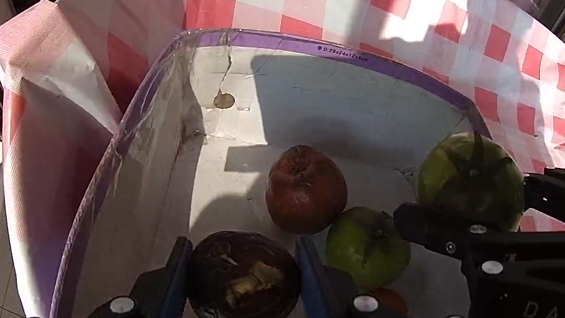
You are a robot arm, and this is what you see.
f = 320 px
> Which direction, right or left, would a robot push the brown-red fruit @ [306, 190] to get it to the large green fruit @ [470, 179]? Answer in JSON.
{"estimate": "right"}
> Is the brown-red fruit @ [306, 190] over 4 in wide? Answer in JSON.
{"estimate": false}
> Thinking about the smaller green fruit @ [367, 249], would the large green fruit @ [470, 179] need to go farther away from the camera or closer to the camera to end up in the same spot? Answer in JSON.
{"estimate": "farther"}
> Horizontal direction for moving the dark purple-brown fruit @ [245, 284] to the smaller green fruit @ [367, 249]? (left/right)
Answer in JSON.
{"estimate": "right"}
